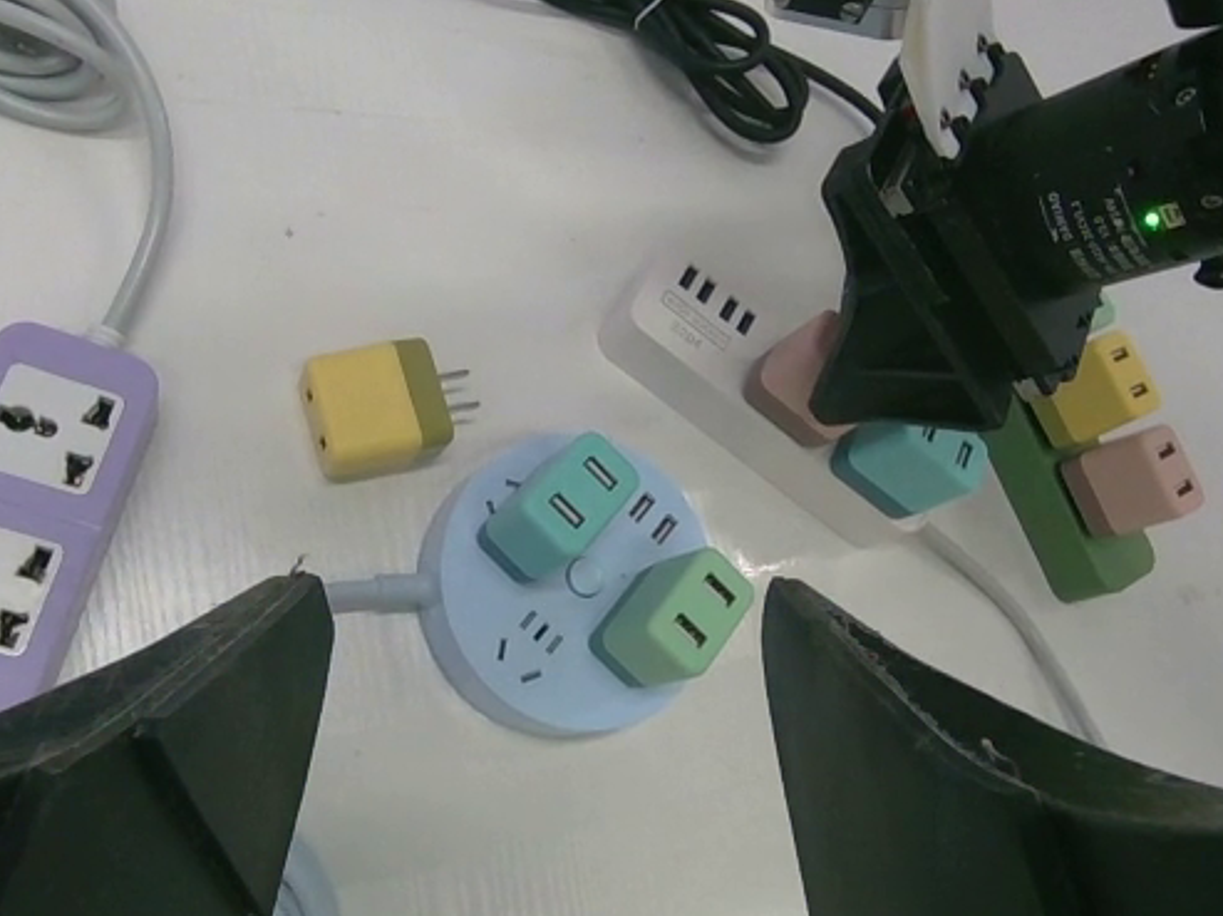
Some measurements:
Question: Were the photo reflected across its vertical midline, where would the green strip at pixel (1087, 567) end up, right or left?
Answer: left

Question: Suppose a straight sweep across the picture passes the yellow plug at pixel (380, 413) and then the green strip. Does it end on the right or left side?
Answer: right

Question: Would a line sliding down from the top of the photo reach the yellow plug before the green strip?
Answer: yes

